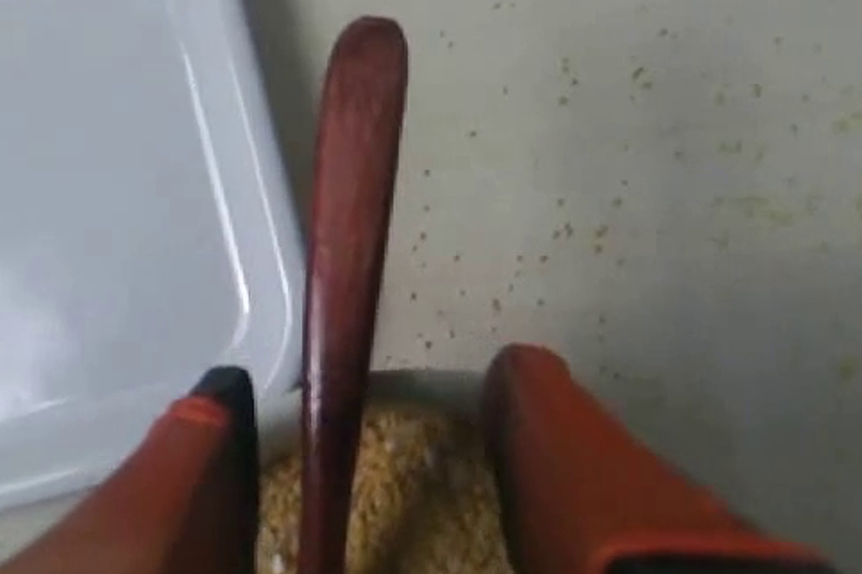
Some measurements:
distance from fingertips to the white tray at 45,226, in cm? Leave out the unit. 12.9
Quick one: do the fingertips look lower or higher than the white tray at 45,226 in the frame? lower
